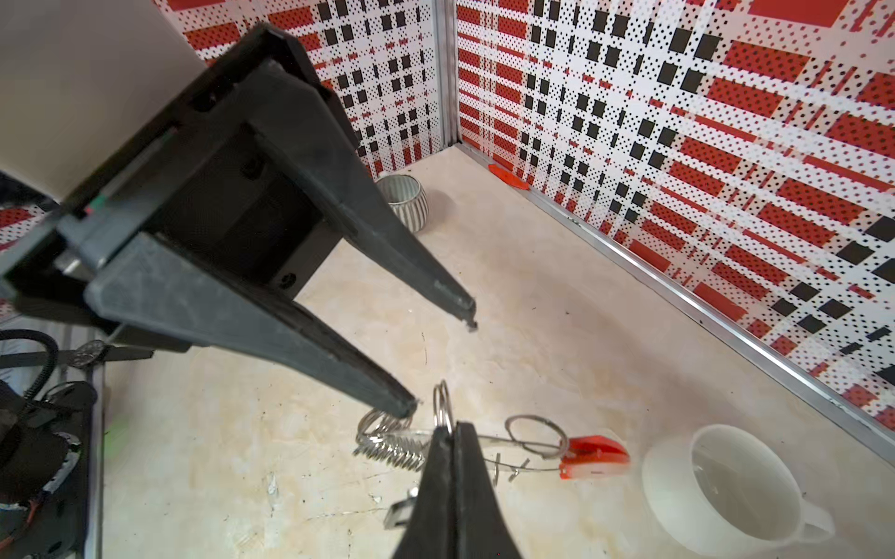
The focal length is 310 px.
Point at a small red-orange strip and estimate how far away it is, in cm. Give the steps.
Position in the image: (508, 176)
Edge pixels: (489, 164), (526, 190)
Size in pixels = √((526 - 489)² + (190 - 164)²) = 45 px
Actual size ≈ 10.6 cm
Distance from the camera = focal length × actual size / size in pixels = 310 × 10.6 / 45 = 73.0 cm
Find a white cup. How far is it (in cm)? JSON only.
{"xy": [735, 488], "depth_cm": 28.8}
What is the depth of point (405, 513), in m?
0.22
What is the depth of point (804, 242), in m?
0.37
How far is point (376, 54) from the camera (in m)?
0.61
